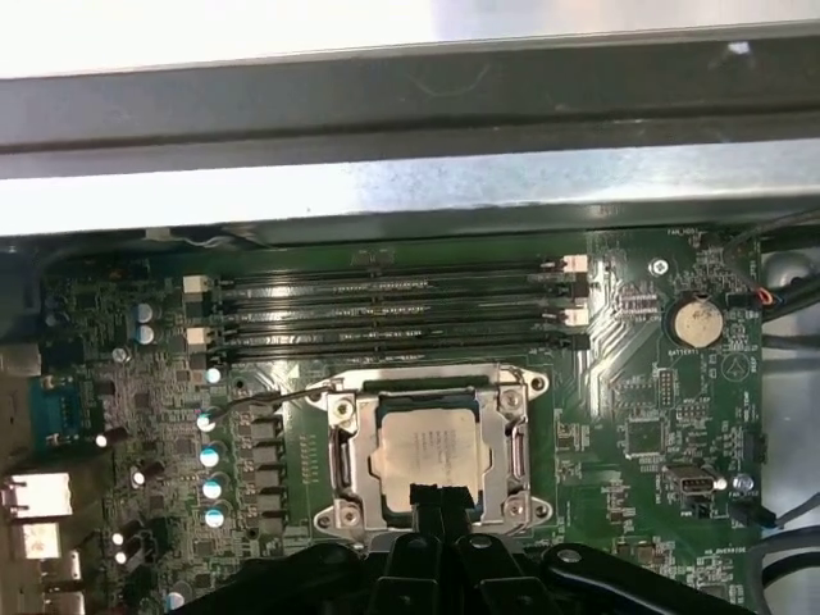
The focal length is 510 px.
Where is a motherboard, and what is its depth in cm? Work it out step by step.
Location: (258, 400)
Endpoints: (32, 426), (759, 415)
Apparent size = √((759 - 32)² + (426 - 415)²) = 727 px
Actual size ≈ 30.9 cm
Distance = focal length · actual size / apparent size = 510 · 30.9 / 727 = 21.7 cm
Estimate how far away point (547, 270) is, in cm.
20.8
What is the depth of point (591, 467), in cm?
22.0
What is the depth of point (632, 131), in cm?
6.2
